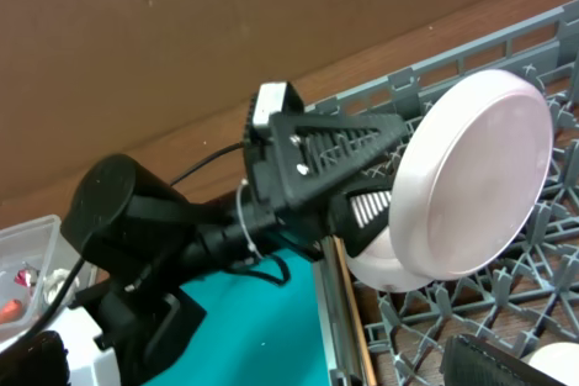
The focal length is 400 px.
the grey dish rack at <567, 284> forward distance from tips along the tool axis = 23.1 cm
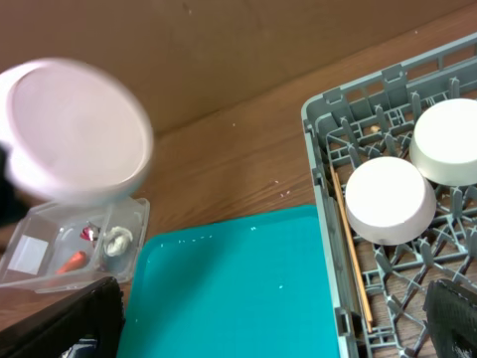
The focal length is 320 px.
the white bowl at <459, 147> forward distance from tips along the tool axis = 30.0 cm
